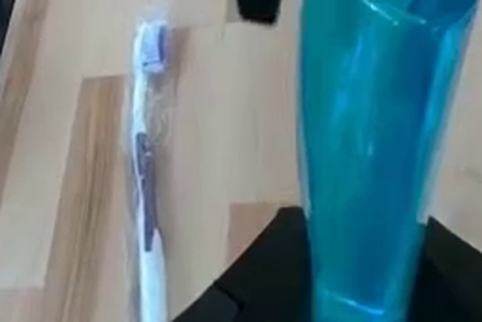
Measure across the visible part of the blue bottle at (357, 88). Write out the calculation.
Actual size ≈ 1.8 cm
Edges: (299, 83), (451, 98)
Size in the image = √((451 - 299)² + (98 - 83)²) = 153 px
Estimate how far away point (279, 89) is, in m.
0.298
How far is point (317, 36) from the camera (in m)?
0.071
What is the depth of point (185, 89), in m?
0.309
